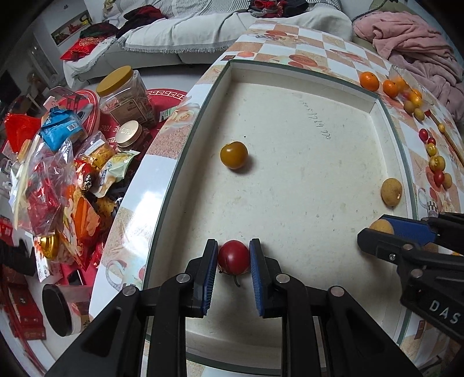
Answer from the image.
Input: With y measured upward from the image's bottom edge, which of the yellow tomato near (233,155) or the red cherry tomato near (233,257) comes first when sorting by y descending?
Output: the yellow tomato
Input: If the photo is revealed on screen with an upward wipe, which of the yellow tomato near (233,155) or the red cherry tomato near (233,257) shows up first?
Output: the red cherry tomato
